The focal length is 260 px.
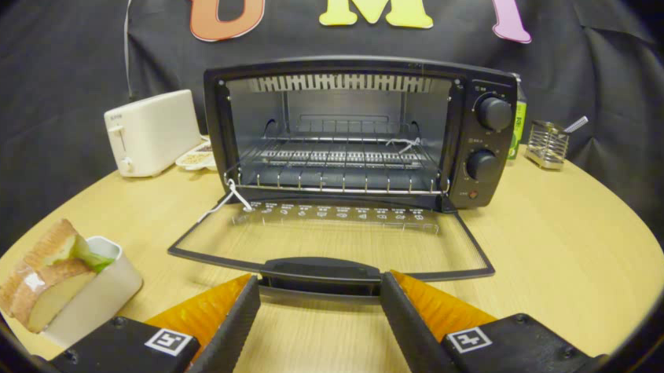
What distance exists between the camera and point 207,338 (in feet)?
0.245

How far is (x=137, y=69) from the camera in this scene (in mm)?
648

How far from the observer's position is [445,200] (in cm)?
28.4

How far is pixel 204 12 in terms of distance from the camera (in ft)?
1.934

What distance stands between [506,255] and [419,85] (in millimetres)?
229

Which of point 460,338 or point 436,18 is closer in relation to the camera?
point 460,338

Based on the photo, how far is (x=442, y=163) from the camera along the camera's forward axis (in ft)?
0.888

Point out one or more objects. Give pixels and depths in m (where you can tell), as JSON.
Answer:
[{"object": "white holder", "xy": [99, 298]}, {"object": "small dish", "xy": [197, 158], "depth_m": 0.492}, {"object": "white toaster", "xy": [150, 133], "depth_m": 0.389}, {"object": "black toaster oven", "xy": [362, 129], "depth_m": 0.484}, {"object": "wire rack", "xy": [339, 164]}, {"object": "green bottle", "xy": [516, 129]}]

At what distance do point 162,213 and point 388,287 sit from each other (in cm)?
34.6

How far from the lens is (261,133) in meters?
0.369

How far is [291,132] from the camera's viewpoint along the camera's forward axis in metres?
0.489

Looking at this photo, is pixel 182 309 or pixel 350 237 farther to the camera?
pixel 350 237

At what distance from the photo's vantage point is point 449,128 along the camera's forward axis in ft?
0.818

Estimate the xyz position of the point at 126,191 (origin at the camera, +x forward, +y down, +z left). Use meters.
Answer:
(0.382, 0.011, 0.398)

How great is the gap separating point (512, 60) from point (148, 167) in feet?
3.482

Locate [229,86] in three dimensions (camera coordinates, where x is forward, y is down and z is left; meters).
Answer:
(0.249, -0.127, 0.113)

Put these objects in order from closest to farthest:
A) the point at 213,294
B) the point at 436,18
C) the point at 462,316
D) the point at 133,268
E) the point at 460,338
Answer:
the point at 460,338
the point at 462,316
the point at 213,294
the point at 133,268
the point at 436,18

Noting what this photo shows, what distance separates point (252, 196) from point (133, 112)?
0.310m
